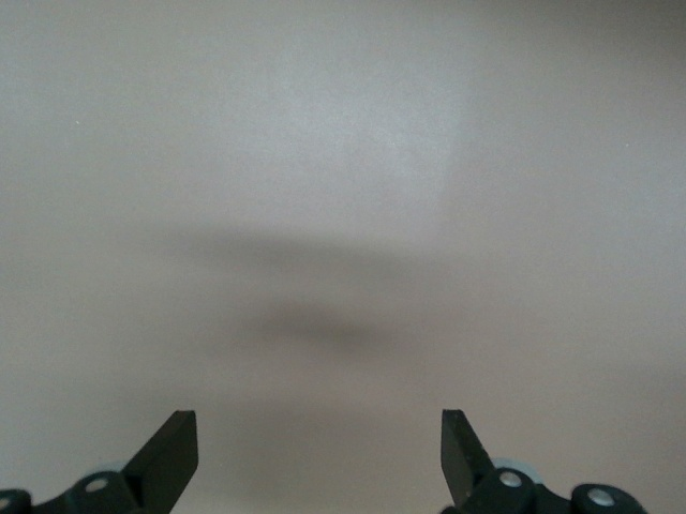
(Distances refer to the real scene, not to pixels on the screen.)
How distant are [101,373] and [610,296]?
58.2 centimetres

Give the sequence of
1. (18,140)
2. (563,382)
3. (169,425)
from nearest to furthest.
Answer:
(169,425), (18,140), (563,382)

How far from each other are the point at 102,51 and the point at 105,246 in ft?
0.639

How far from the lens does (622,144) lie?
43.5 cm

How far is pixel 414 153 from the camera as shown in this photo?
0.431 m

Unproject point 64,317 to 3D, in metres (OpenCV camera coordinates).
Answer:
(-0.310, 0.061, 0.453)

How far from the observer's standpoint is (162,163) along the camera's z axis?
42.6 cm

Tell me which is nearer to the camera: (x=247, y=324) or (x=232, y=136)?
(x=232, y=136)

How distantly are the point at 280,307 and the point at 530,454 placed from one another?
0.351 meters

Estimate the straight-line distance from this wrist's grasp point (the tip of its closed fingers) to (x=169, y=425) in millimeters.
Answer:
56

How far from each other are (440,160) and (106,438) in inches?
19.40

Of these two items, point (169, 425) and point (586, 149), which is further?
point (586, 149)

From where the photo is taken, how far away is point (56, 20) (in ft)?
1.309

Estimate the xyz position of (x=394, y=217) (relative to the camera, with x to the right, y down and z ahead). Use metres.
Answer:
(0.052, -0.047, 0.443)

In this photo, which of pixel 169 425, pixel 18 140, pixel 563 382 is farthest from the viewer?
pixel 563 382

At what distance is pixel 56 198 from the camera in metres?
0.430

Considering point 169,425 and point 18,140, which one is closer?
point 169,425

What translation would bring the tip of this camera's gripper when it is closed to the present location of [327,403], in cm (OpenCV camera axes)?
(-1.2, 10.1, 31.5)

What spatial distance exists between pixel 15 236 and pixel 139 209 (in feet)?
0.446

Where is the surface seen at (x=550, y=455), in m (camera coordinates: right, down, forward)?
(0.248, 0.236, 0.501)

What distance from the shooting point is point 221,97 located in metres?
0.416

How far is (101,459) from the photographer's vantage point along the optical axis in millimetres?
486

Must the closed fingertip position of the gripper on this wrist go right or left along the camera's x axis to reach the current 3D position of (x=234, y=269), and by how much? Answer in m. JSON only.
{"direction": "left", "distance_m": 0.111}

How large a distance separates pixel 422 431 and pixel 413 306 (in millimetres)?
154

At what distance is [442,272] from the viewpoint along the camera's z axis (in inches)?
17.93

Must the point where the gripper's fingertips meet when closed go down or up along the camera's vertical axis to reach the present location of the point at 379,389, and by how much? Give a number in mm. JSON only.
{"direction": "down", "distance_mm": 85}

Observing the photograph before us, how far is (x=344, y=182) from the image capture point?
0.435 m
